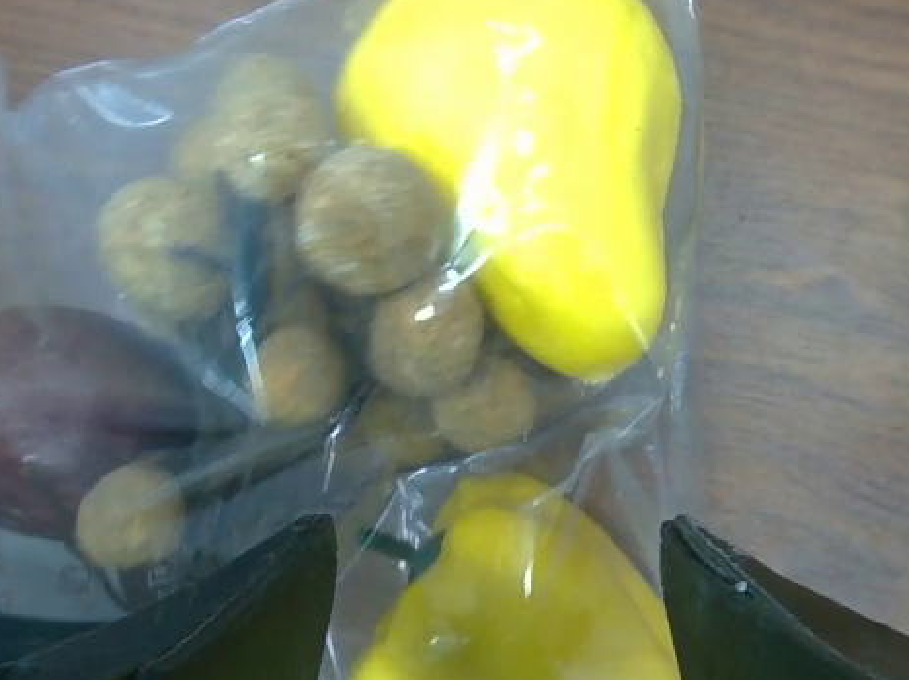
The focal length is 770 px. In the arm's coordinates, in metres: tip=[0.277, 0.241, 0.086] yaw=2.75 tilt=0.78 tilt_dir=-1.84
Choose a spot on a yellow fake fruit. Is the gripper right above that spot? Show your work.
Yellow fake fruit: pixel (521, 76)
Spot straight below the gripper: (511, 501)
Gap right in the image ≈ 0.003 m
Gap up in the image ≈ 0.091 m
Image right, in the arm's axes = (cos(yaw), sin(yaw)) = (cos(2.75), sin(2.75)) = (-0.924, 0.382)
Image up, in the arm's axes = (-sin(yaw), cos(yaw)) = (-0.382, -0.924)
Move = gap right × image right + gap up × image up = 0.003 × (-0.924, 0.382) + 0.091 × (-0.382, -0.924) = (-0.038, -0.083) m
Target = tip + move = (0.277, 0.241) + (-0.038, -0.083) = (0.239, 0.158) m
Distance to move = √((-0.038)² + (-0.083)²) = 0.091 m
Lined up (within 0.02 m)? 0.091 ≥ 0.02, so no
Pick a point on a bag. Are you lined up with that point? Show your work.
Bag: pixel (344, 260)
Spot straight below the gripper: (511, 501)
Gap right in the image ≈ -0.034 m
Gap up in the image ≈ 0.054 m
Image right, in the arm's axes = (cos(yaw), sin(yaw)) = (cos(2.75), sin(2.75)) = (-0.924, 0.382)
Image up, in the arm's axes = (-sin(yaw), cos(yaw)) = (-0.382, -0.924)
Move = gap right × image right + gap up × image up = -0.034 × (-0.924, 0.382) + 0.054 × (-0.382, -0.924) = (0.011, -0.063) m
Target = tip + move = (0.277, 0.241) + (0.011, -0.063) = (0.288, 0.178) m
Distance to move = √(0.011² + (-0.063)²) = 0.064 m
Lined up (within 0.02 m)? 0.064 ≥ 0.02, so no
